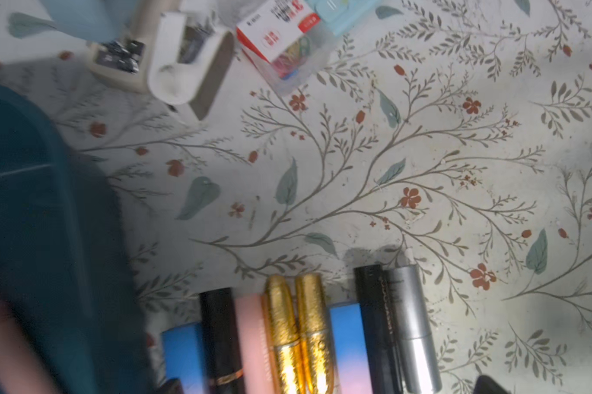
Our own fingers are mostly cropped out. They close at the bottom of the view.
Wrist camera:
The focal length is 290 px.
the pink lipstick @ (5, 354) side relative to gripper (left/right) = left
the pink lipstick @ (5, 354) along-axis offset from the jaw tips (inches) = 2
